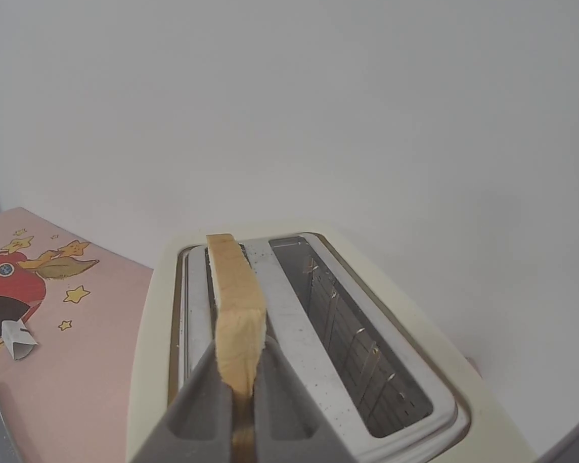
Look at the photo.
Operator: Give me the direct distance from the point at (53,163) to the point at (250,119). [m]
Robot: 0.485 m.
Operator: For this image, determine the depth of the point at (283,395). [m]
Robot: 0.067 m.
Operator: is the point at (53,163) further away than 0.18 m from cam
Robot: Yes.
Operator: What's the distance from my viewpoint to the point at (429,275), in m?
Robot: 0.236 m.
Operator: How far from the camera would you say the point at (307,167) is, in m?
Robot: 0.236 m.
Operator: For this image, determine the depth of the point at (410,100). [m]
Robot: 0.184 m.
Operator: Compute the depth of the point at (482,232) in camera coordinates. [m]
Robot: 0.203 m.
